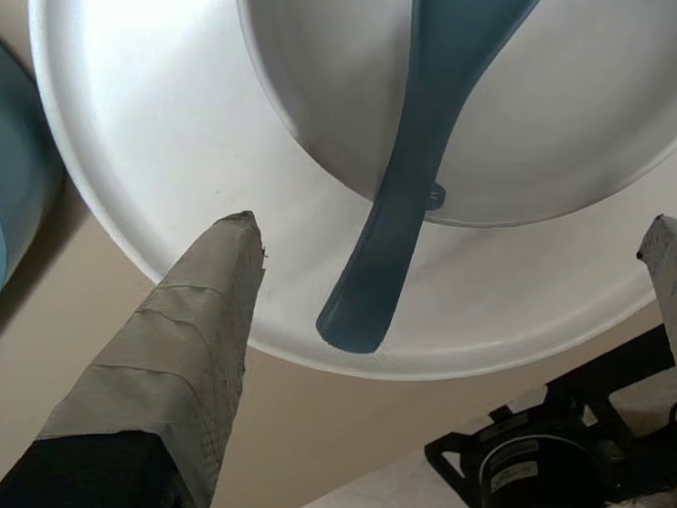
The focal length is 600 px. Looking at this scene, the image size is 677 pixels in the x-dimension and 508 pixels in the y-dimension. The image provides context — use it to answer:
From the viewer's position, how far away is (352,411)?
30.7 cm

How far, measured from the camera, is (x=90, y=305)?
0.273 meters

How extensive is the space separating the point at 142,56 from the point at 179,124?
2.4 centimetres

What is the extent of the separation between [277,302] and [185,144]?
0.250 ft

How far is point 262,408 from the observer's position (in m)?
0.308

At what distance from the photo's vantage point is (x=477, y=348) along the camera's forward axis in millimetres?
256

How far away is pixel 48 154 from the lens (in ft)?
0.694

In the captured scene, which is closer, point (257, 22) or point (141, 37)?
point (257, 22)

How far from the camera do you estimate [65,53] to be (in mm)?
193

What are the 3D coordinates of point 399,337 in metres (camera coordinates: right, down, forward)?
(0.027, 0.037, 0.260)

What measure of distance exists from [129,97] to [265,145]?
46 millimetres

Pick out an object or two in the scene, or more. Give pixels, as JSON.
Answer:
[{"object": "white bowl", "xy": [639, 69]}, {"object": "blue-grey spoon", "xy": [448, 69]}]

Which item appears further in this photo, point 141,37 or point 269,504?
point 269,504

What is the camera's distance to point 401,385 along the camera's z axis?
293mm

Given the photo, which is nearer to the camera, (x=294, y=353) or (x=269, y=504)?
(x=294, y=353)

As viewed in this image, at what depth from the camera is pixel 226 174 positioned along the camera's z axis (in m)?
0.221

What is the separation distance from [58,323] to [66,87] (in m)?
0.125

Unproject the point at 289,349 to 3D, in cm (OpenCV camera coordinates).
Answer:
(-2.0, 4.1, 25.7)
